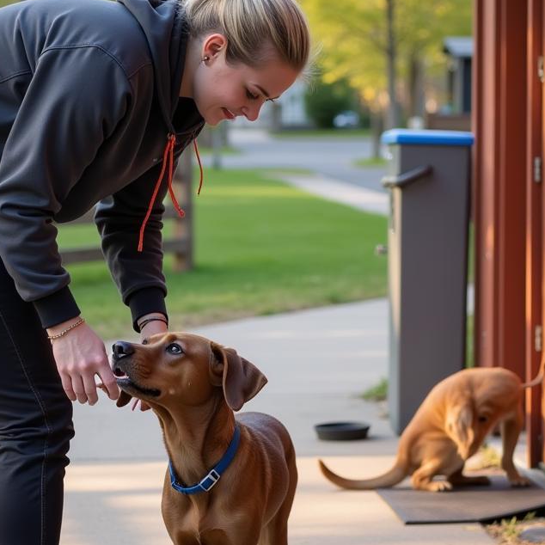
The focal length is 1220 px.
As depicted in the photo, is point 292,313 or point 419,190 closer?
point 419,190

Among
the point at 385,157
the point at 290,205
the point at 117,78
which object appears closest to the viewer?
the point at 117,78

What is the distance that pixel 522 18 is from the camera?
6467 mm

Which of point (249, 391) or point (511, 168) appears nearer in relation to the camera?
point (249, 391)

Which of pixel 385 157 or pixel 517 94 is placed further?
pixel 385 157

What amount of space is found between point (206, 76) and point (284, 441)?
4.18 feet

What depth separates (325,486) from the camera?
5.77 metres

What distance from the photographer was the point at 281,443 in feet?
12.6

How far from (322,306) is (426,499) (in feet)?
20.5

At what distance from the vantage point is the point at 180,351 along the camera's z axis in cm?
333

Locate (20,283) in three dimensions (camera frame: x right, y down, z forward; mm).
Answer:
(-614, 26, 2954)

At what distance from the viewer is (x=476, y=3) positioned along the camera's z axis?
7141 millimetres

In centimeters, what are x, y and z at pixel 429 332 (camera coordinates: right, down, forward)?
(85, 32, 667)

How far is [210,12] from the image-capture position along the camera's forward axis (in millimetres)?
3160

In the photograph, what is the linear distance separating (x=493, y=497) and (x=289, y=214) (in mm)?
16663

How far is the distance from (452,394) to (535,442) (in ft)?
1.95

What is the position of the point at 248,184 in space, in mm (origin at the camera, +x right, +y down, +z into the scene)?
(-621, -2216, 30942)

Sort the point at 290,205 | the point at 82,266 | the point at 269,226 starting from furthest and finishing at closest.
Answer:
the point at 290,205 → the point at 269,226 → the point at 82,266

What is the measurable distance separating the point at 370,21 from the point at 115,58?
37113 mm

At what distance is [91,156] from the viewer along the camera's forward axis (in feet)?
9.90

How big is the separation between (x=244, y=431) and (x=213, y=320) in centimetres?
704

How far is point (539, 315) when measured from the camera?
5976 millimetres

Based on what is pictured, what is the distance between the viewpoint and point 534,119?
19.7ft
